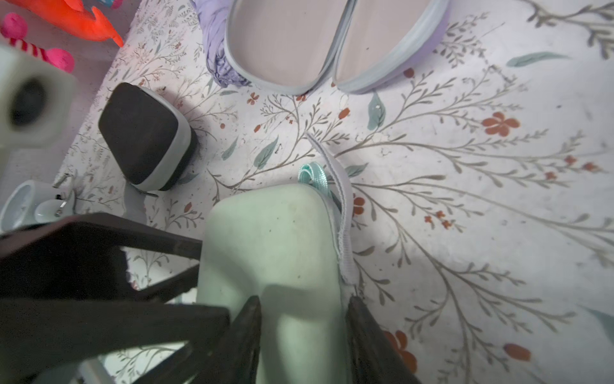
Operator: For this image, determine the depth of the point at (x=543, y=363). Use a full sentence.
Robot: Judging by eye, the point at (x=543, y=363) is 86 mm from the camera.
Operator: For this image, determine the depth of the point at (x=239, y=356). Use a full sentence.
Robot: Judging by eye, the point at (x=239, y=356) is 65 mm from the camera.
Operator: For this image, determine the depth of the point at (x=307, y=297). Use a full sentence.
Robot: Judging by eye, the point at (x=307, y=297) is 91 mm from the camera.
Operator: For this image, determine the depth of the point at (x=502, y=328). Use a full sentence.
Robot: Judging by eye, the point at (x=502, y=328) is 94 mm from the camera.
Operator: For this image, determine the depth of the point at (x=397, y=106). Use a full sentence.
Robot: Judging by eye, the point at (x=397, y=106) is 145 mm from the camera.
